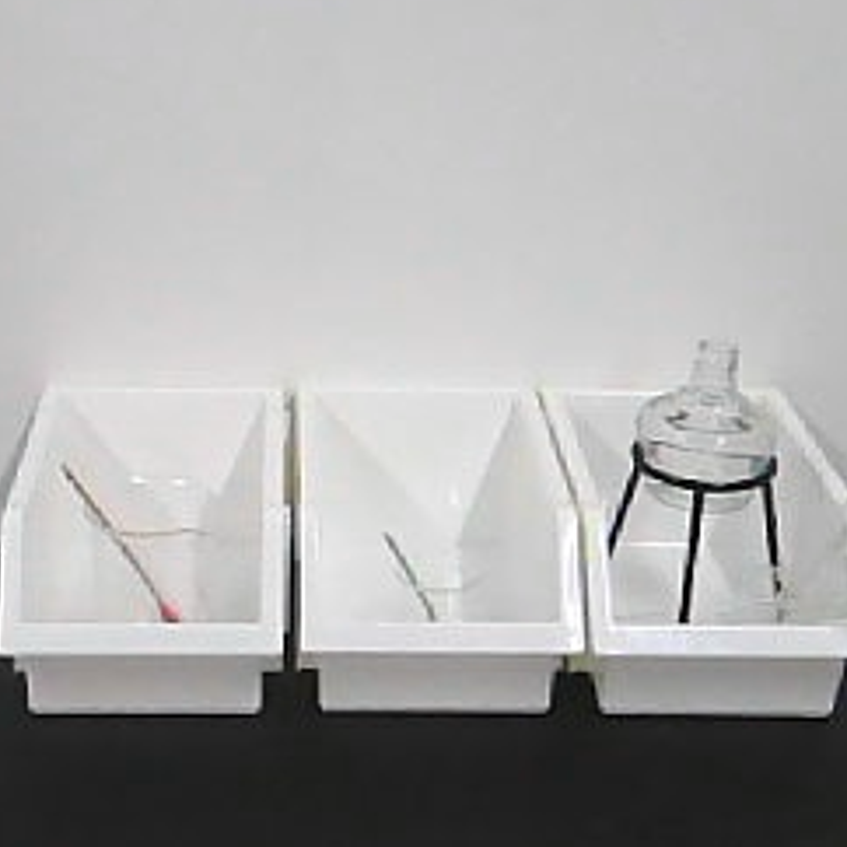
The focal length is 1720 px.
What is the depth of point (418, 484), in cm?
112.2
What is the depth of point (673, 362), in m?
1.10
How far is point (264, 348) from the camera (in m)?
1.10
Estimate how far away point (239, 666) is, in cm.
93.8
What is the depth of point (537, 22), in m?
1.01
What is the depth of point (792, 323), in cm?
109.2
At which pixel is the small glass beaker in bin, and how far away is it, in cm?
(152, 509), 111.7 cm
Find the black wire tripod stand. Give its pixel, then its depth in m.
(757, 481), 1.050 m
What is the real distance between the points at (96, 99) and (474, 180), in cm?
23.4
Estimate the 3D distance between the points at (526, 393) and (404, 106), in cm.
19.8
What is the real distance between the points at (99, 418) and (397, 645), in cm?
28.1
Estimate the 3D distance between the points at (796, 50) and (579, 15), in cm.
13.3
